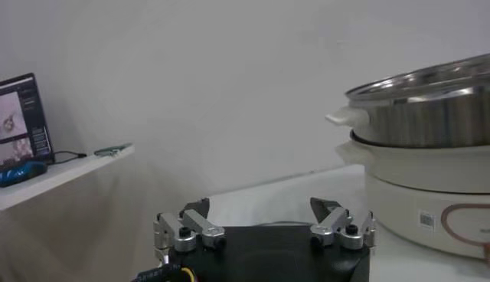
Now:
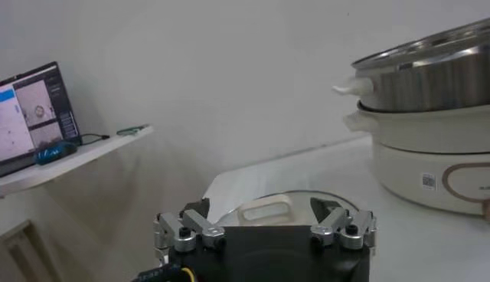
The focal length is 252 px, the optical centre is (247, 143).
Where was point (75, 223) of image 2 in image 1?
[39, 248]
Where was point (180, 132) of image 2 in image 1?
[163, 153]
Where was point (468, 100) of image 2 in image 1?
[468, 140]
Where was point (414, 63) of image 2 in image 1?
[410, 99]
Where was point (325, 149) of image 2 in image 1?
[314, 176]
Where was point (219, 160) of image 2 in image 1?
[203, 183]
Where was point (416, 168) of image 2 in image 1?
[413, 206]
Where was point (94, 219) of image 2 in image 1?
[62, 244]
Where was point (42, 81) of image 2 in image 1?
[15, 93]
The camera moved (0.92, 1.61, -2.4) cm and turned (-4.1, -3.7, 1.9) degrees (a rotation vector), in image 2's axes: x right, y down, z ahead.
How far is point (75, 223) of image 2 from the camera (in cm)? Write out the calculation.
Match in image 1: (39, 248)
Lens distortion: small
Without the rotation = (39, 248) rotated by (4.1, 3.7, -1.9) degrees = (73, 229)
Shift in y = 229 − 223 = 6 px, too small to triangulate
Depth by eye ≈ 97.0 cm
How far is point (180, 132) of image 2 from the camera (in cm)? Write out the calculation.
Match in image 1: (163, 153)
Lens distortion: small
Without the rotation = (163, 153) rotated by (4.1, 3.7, -1.9) degrees = (181, 137)
Shift in y = 137 − 132 = 5 px, too small to triangulate
Depth by eye ≈ 79.9 cm
